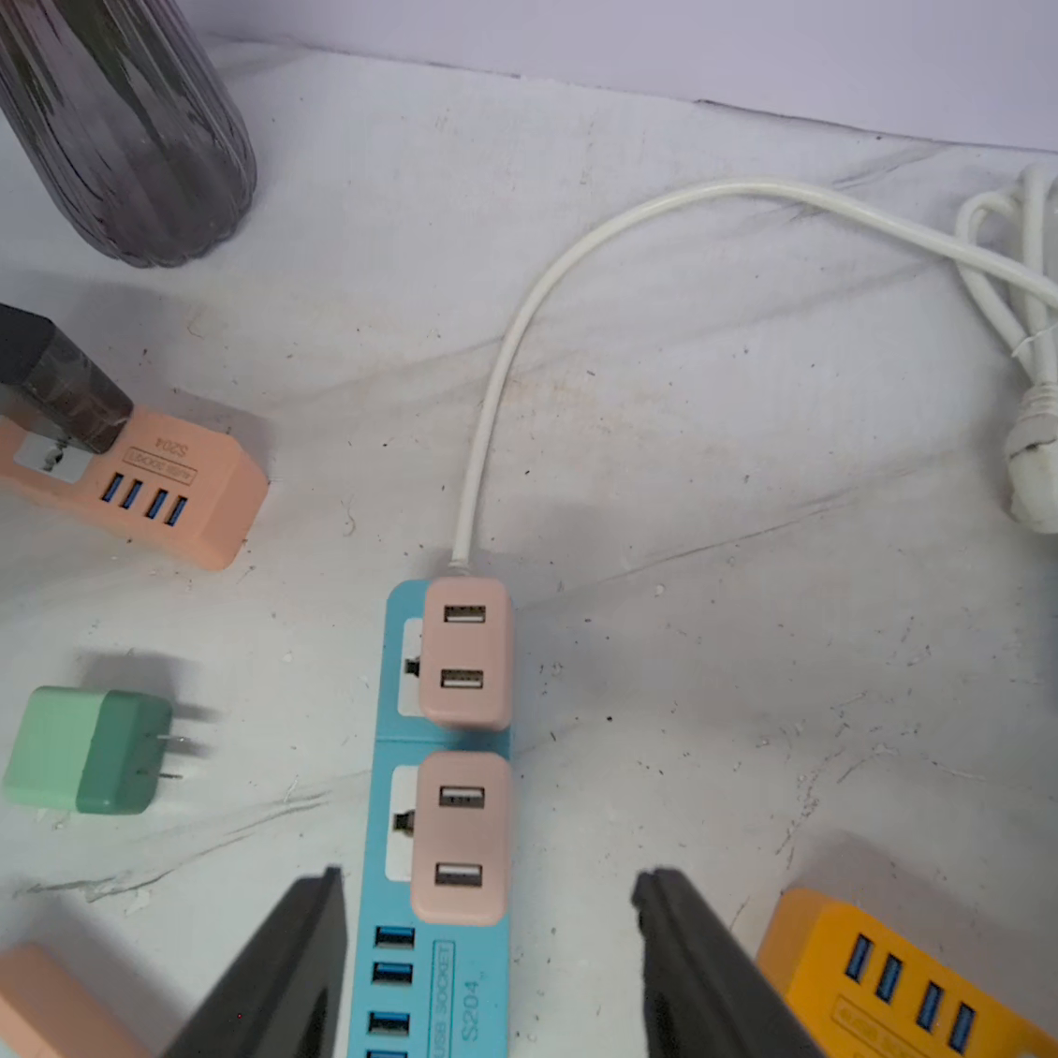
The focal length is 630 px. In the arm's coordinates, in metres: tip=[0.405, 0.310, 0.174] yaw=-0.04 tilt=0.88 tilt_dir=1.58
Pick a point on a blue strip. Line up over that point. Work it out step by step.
Blue strip: pixel (429, 1033)
Where the gripper would land: (503, 883)
Gap right in the image: about -0.024 m
Gap up in the image: about -0.041 m
Image right, in the arm's axes = (cos(yaw), sin(yaw)) = (cos(-0.04), sin(-0.04)) = (0.999, -0.040)
Image up, in the arm's axes = (-sin(yaw), cos(yaw)) = (0.040, 0.999)
Move = gap right * image right + gap up * image up = -0.024 * (0.999, -0.040) + (-0.041) * (0.040, 0.999) = (-0.026, -0.040) m
Goal = tip + move = (0.405, 0.310) + (-0.026, -0.040) = (0.379, 0.270) m
Distance to move = sqrt((-0.026)^2 + (-0.040)^2) = 0.048 m
Lined up to begin with (within 0.02 m)? 0.048 >= 0.02, so no
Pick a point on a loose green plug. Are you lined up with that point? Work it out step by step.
Loose green plug: pixel (88, 750)
Where the gripper would land: (503, 883)
Gap right in the image: about -0.154 m
Gap up in the image: about 0.037 m
Image right, in the arm's axes = (cos(yaw), sin(yaw)) = (cos(-0.04), sin(-0.04)) = (0.999, -0.040)
Image up, in the arm's axes = (-sin(yaw), cos(yaw)) = (0.040, 0.999)
Move = gap right * image right + gap up * image up = -0.154 * (0.999, -0.040) + 0.037 * (0.040, 0.999) = (-0.152, 0.043) m
Goal = tip + move = (0.405, 0.310) + (-0.152, 0.043) = (0.253, 0.353) m
Distance to move = sqrt((-0.152)^2 + 0.043^2) = 0.158 m
Lined up (within 0.02 m)? 0.158 >= 0.02, so no
